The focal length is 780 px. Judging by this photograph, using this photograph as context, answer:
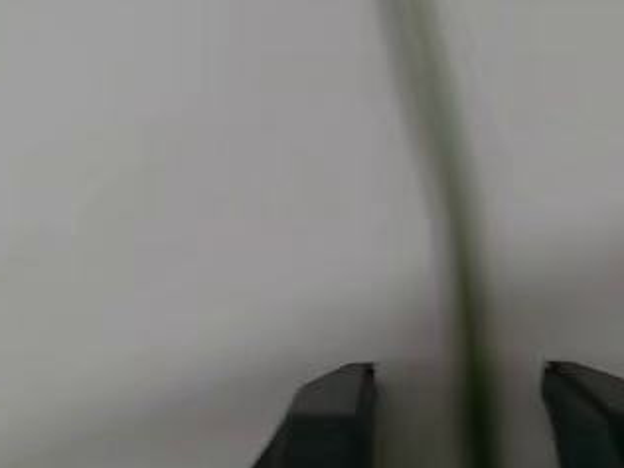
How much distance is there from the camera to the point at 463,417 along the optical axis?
10.3 centimetres

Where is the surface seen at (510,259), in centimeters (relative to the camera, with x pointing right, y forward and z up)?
(2.8, 10.9, -0.4)

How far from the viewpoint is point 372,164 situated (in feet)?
0.374

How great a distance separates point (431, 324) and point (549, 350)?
17mm

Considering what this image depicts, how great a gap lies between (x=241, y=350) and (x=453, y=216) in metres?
0.035

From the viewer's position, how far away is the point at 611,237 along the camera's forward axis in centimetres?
10.7

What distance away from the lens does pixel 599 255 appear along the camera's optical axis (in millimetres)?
107

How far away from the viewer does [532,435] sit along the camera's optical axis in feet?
0.334

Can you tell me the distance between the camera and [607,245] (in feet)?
0.352

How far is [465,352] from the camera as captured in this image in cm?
10.6

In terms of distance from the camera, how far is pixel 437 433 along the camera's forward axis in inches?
4.04

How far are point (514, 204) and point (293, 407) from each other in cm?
4.8

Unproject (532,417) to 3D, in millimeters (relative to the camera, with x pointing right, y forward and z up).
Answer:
(30, 102, -25)

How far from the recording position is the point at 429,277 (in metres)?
0.109

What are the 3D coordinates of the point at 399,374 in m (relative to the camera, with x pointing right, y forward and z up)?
(0.012, 0.105, -0.019)
